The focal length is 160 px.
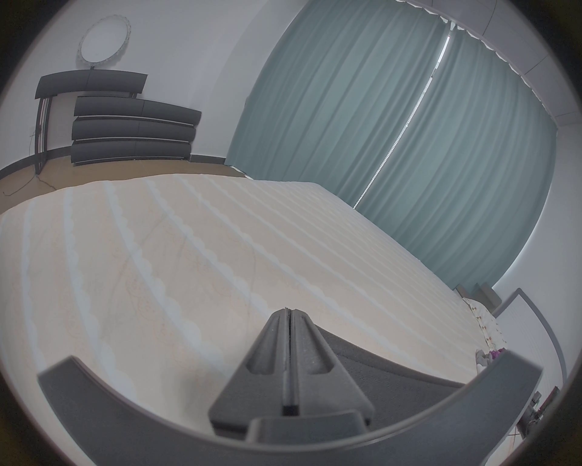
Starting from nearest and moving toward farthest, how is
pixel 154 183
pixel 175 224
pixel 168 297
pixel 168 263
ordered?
pixel 168 297 < pixel 168 263 < pixel 175 224 < pixel 154 183

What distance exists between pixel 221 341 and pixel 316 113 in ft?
5.537

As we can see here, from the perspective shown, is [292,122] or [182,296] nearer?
[182,296]

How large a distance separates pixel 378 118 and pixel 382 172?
0.464 meters

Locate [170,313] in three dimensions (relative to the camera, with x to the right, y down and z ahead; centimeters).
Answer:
(-11.3, 7.6, 11.5)

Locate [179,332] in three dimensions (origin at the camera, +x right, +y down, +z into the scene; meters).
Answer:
(-0.099, 0.089, 0.107)

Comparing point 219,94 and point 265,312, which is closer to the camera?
point 265,312

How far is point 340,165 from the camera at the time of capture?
1.286 meters

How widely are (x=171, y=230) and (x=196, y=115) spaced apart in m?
1.725

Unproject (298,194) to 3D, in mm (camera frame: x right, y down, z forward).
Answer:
(30, -156, 638)

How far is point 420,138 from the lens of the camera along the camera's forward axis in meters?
0.889

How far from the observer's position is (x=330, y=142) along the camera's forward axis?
1271mm

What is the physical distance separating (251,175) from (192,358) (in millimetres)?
1929

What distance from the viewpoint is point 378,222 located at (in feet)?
4.041

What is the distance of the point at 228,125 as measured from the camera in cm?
155.4

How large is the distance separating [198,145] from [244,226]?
178.9cm

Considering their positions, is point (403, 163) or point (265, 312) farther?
point (403, 163)

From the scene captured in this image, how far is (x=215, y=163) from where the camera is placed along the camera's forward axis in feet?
5.959

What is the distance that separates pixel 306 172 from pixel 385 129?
803 millimetres

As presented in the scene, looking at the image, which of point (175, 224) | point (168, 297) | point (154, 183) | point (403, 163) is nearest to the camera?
point (168, 297)

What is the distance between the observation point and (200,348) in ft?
0.350

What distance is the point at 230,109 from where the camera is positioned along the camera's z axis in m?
1.413

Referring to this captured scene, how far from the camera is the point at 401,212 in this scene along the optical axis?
3.680 feet
